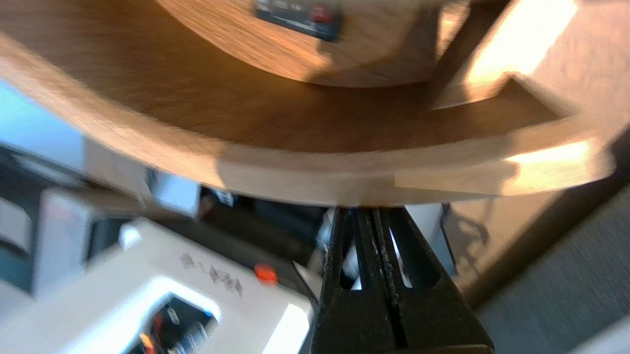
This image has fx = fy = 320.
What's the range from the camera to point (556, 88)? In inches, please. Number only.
25.5
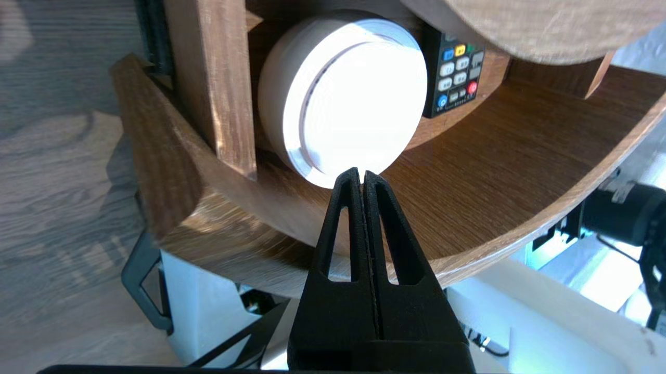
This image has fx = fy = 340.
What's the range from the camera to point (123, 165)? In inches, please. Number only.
24.7
